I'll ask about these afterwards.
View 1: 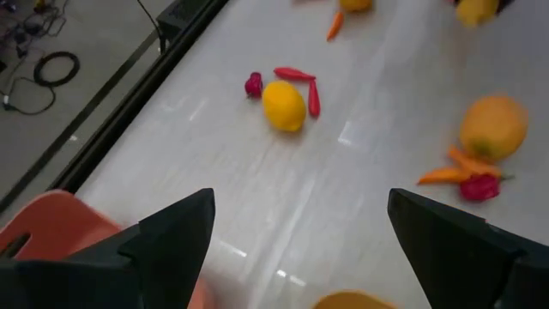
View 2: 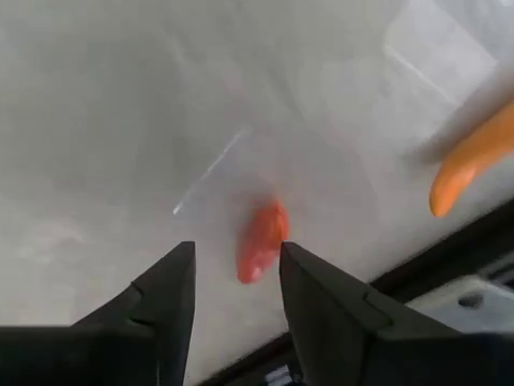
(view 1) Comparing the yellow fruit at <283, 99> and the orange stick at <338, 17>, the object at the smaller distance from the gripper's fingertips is the yellow fruit.
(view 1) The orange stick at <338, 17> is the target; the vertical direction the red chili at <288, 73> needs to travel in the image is up.
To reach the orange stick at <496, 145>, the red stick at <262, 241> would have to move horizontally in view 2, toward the right.
